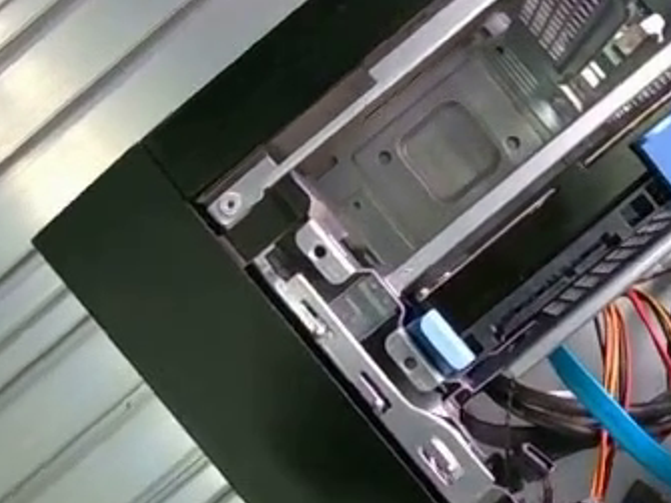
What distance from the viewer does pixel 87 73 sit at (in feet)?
1.223

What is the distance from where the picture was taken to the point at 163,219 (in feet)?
0.619

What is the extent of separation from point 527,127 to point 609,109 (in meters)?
0.152

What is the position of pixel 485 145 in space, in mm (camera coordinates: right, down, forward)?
(67, -47, 349)

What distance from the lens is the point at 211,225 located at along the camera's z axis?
0.624ft

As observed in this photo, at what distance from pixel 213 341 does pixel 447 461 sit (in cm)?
6.2

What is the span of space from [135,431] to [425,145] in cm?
18.6

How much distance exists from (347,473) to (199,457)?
0.196 metres

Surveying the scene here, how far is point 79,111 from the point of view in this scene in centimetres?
37.3

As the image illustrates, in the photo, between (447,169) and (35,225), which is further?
(35,225)

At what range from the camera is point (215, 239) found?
0.615 feet

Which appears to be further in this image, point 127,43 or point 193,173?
point 127,43

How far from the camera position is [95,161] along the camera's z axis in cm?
37.2

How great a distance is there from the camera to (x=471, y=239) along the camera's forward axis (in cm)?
20.5

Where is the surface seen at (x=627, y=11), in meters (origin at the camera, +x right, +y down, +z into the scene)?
(0.090, -0.074, 0.238)

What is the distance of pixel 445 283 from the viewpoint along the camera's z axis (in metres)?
0.202

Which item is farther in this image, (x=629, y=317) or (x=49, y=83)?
(x=49, y=83)

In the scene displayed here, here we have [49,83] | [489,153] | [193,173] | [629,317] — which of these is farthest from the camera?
[49,83]

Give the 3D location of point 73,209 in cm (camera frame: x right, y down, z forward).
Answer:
(-6.1, -1.0, 19.1)

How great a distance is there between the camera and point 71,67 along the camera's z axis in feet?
1.226

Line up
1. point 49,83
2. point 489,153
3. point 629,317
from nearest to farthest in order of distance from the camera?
point 629,317
point 489,153
point 49,83

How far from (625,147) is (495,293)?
1.97 inches

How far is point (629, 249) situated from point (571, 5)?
0.362 feet
